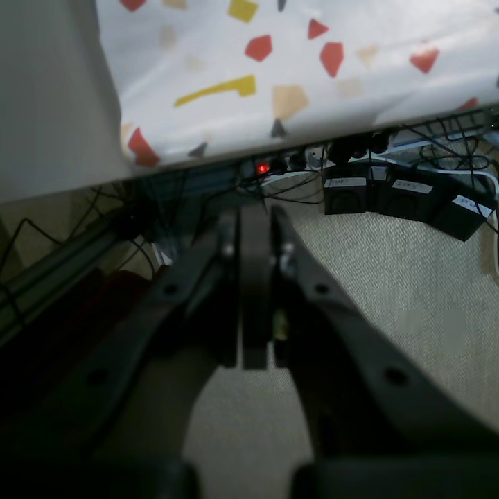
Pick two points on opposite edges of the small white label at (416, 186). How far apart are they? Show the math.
Actual size ≈ 7.9 cm
Edges: (393, 182), (431, 189)
Apparent size = √((431 − 393)² + (189 − 182)²) = 39 px
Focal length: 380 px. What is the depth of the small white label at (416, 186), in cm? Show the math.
Distance from the camera = focal length × actual size / apparent size = 380 × 7.9 / 39 = 77.0 cm
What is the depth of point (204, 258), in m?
0.10
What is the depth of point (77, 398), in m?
0.06
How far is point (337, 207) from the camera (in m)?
0.85
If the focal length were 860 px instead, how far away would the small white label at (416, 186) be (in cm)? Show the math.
Distance from the camera = focal length × actual size / apparent size = 860 × 7.9 / 39 = 174.2 cm
